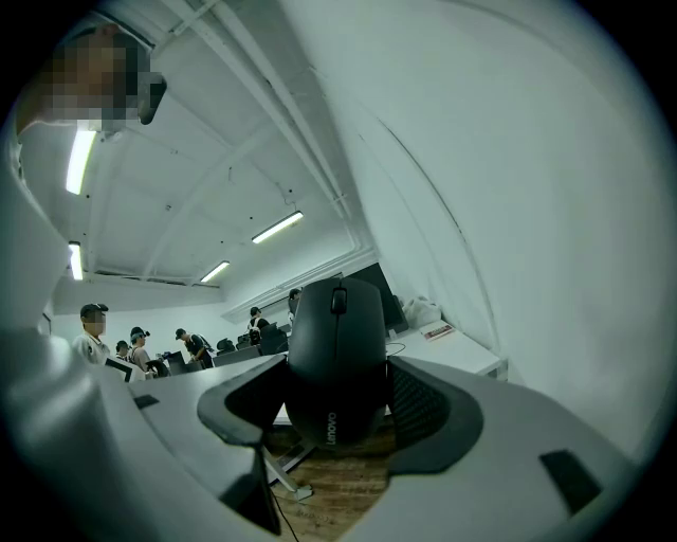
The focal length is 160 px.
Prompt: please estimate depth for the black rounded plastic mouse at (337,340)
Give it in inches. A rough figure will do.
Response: Close to 4 in.

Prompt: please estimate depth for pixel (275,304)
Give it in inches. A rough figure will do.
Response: Close to 164 in.

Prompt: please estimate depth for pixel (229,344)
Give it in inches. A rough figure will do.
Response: Close to 81 in.

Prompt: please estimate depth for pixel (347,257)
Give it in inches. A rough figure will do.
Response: Close to 141 in.

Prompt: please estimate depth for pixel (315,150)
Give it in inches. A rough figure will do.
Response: Close to 68 in.

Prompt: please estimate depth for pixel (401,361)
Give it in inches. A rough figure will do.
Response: Close to 4 in.

